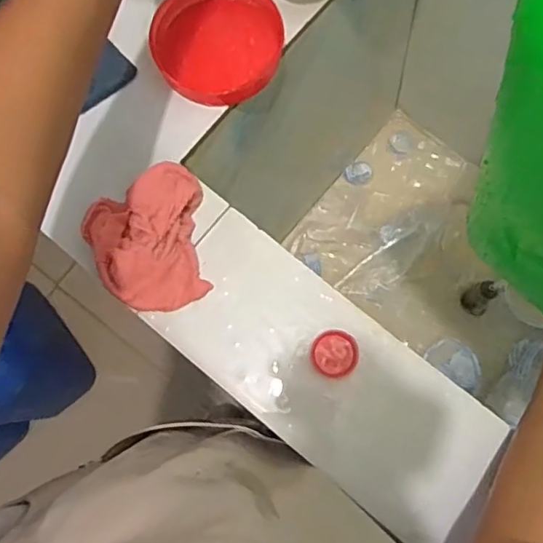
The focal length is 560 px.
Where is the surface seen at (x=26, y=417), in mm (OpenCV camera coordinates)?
(-549, 327, 1285)

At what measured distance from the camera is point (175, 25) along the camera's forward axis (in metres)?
0.54

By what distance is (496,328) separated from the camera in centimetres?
87.1

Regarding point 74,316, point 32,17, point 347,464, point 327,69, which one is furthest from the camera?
point 74,316

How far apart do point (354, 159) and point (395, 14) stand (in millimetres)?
273

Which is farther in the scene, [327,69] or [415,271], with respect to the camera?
[415,271]

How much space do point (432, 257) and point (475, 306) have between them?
3.98 inches

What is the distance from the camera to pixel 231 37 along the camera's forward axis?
21.26 inches

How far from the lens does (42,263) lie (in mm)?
1312

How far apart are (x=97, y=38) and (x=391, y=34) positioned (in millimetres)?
515

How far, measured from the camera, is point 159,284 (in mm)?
494

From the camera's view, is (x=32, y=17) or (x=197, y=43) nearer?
(x=32, y=17)

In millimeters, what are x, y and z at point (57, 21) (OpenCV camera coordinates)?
(-118, -138, 314)

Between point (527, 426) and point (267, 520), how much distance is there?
0.815 ft

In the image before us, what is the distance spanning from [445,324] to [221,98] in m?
0.55

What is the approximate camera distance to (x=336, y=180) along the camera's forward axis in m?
0.95

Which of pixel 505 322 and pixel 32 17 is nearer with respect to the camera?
pixel 32 17

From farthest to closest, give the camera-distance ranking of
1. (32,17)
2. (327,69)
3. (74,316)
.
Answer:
(74,316) → (327,69) → (32,17)

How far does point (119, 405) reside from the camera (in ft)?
4.47

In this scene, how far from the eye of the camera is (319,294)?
49.9 cm

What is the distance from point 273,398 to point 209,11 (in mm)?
369

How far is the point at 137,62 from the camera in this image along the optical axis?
54.7 centimetres

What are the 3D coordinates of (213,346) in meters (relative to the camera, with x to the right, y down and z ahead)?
(-0.050, 0.065, 0.491)
